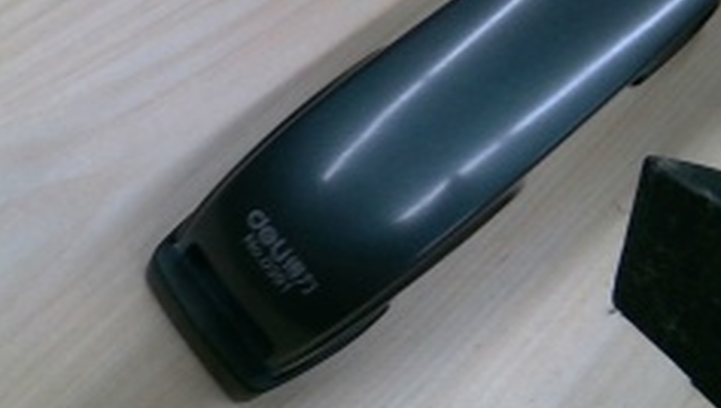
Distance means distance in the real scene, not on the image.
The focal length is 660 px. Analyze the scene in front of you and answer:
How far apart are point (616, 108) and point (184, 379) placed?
0.576ft

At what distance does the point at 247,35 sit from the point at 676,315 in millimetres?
156

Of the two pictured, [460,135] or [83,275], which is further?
[83,275]

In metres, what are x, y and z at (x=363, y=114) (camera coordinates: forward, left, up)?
(0.137, 0.000, 0.018)

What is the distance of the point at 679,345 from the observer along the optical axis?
0.091 meters

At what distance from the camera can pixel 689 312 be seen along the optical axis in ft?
0.292

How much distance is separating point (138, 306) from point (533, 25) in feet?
0.384

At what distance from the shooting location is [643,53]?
150 millimetres

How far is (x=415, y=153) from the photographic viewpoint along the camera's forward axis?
136 millimetres

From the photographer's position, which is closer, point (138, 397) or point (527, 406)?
point (138, 397)

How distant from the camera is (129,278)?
170 mm

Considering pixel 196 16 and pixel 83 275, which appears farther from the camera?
pixel 196 16

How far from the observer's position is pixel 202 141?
0.627 feet

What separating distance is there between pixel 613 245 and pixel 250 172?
136 millimetres

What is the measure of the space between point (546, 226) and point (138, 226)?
126 millimetres

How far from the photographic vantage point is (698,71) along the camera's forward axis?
26.9 cm

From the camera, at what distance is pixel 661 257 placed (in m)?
0.092

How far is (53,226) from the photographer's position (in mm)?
168

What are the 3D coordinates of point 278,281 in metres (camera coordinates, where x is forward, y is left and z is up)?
(0.137, 0.017, -0.016)

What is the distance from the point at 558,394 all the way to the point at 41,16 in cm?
18.9

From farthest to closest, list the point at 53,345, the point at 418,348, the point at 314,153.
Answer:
the point at 418,348, the point at 53,345, the point at 314,153

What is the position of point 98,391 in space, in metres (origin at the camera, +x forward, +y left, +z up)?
(0.158, 0.065, -0.047)

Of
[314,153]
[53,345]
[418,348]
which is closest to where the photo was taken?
[314,153]
